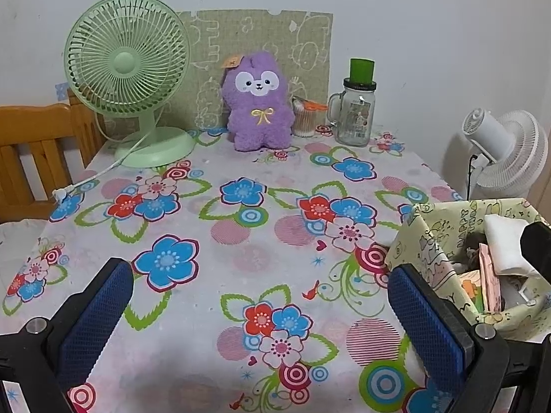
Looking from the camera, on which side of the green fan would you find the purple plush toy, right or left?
Right.
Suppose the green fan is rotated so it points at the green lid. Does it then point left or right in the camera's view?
Right.
